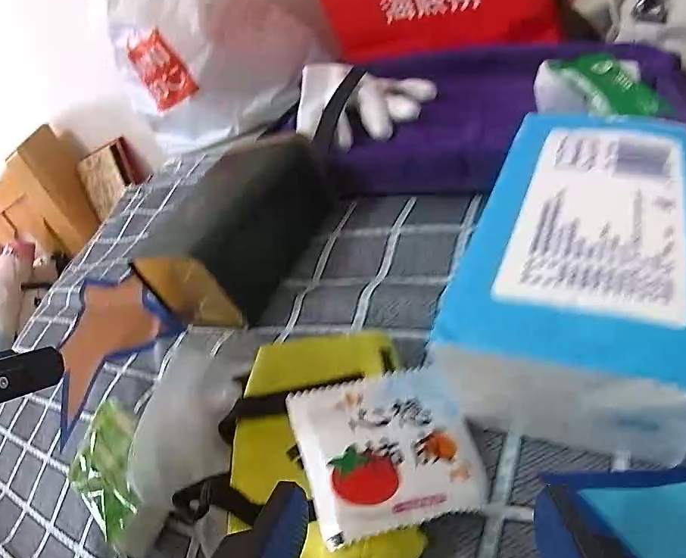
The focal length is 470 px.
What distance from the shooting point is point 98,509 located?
0.600 ft

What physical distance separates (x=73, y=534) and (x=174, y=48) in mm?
440

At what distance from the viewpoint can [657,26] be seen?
29.8 cm

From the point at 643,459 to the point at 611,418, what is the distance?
0.106 ft

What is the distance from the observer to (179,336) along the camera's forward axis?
29.6 centimetres

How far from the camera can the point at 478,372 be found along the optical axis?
0.140m

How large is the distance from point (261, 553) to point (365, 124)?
1.171 ft

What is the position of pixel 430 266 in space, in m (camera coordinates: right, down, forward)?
(0.047, -0.007, 0.248)

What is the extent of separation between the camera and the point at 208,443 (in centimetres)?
19.8

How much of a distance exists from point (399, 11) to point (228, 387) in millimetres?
389

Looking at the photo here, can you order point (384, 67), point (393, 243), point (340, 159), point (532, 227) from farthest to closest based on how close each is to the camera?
point (384, 67), point (340, 159), point (393, 243), point (532, 227)

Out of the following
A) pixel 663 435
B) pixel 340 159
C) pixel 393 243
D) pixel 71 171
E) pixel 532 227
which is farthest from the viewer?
pixel 71 171

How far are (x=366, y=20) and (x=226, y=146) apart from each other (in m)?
0.208

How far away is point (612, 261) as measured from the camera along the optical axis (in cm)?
13.4

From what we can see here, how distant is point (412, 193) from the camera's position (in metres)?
0.301

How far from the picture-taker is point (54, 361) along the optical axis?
0.640 ft

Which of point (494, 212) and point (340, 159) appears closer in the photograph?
point (494, 212)

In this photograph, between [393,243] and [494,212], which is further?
[393,243]

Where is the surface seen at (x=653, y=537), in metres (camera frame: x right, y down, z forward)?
(0.101, 0.082, 0.111)

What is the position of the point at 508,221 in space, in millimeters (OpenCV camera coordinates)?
(61, -23, 166)

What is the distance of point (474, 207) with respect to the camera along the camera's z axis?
0.895ft

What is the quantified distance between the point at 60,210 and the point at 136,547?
3.027 ft
